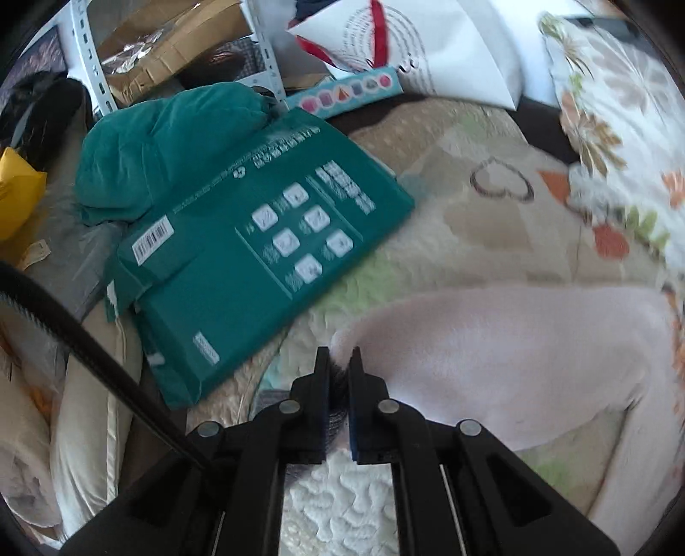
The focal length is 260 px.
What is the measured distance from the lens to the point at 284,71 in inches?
20.74

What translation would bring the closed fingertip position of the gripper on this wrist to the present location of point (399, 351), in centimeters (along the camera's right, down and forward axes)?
(3.5, 0.2, 1.2)

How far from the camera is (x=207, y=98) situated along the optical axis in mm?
266

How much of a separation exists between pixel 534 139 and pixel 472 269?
41.6 cm

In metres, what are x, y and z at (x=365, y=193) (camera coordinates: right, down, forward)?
(0.029, -0.099, 0.267)

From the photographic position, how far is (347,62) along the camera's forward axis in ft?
1.115

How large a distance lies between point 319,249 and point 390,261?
0.075m

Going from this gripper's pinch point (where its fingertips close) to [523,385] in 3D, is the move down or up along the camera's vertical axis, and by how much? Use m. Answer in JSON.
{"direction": "down", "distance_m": 0.029}

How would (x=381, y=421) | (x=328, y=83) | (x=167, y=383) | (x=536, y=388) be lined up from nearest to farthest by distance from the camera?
(x=381, y=421)
(x=536, y=388)
(x=167, y=383)
(x=328, y=83)

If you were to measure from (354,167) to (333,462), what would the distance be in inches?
11.31

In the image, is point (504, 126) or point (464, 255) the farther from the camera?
point (504, 126)

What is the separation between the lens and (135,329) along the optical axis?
0.207 meters

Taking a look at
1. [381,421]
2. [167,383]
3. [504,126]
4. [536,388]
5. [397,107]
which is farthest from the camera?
[504,126]

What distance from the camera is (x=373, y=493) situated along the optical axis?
0.499ft

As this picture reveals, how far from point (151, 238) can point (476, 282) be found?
34.2cm

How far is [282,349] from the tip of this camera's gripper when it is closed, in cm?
11.6

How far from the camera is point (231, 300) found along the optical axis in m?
0.226

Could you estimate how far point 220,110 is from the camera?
274 mm

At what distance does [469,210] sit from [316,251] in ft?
0.656

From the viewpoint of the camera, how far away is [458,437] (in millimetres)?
64

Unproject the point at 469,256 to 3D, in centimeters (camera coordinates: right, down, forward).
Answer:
(13.8, -3.1, 25.3)

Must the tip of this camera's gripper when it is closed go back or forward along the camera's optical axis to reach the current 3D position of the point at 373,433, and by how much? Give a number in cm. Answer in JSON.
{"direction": "back", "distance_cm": 6.1}

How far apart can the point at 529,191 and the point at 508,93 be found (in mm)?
238

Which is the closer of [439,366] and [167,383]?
[439,366]

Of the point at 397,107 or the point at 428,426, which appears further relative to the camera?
the point at 397,107

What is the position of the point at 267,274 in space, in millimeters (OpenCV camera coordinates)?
(-65, -11, 236)

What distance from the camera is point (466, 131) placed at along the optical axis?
1.273 feet
